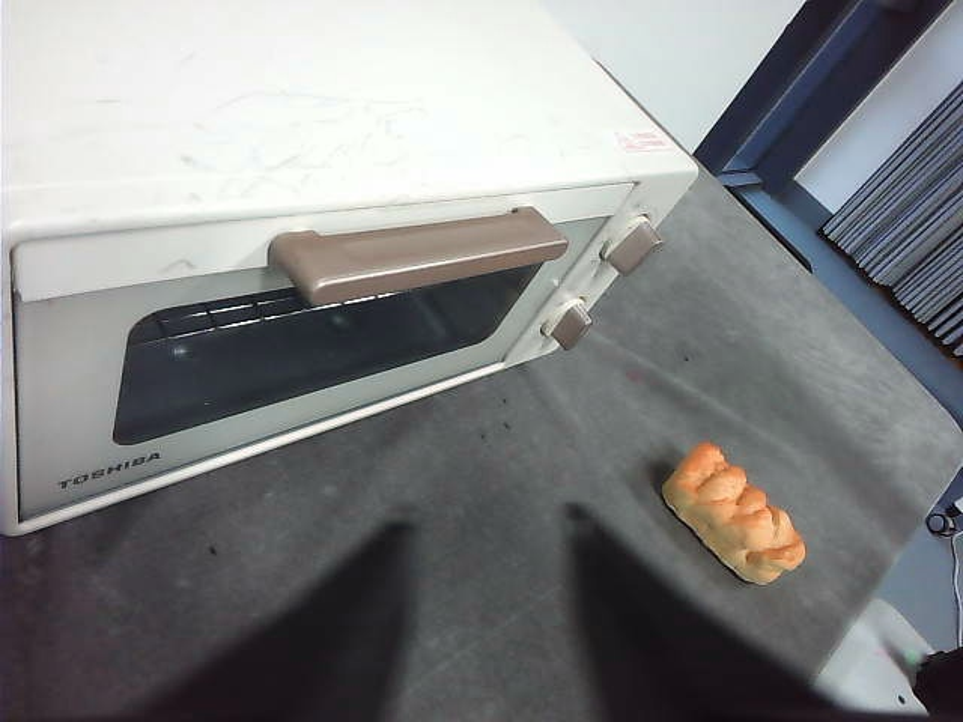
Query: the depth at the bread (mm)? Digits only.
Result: 484
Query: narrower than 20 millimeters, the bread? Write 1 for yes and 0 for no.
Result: 0
